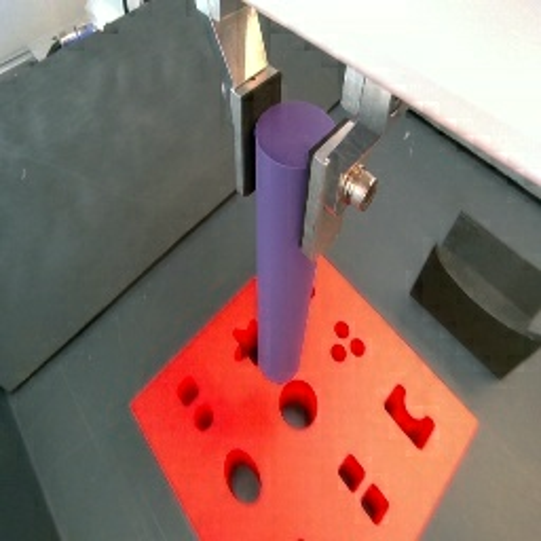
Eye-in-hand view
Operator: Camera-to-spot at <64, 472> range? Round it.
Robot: Approx. 33cm
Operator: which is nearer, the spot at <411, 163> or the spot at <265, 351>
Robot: The spot at <265, 351>
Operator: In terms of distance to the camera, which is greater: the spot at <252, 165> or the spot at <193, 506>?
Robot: The spot at <193, 506>
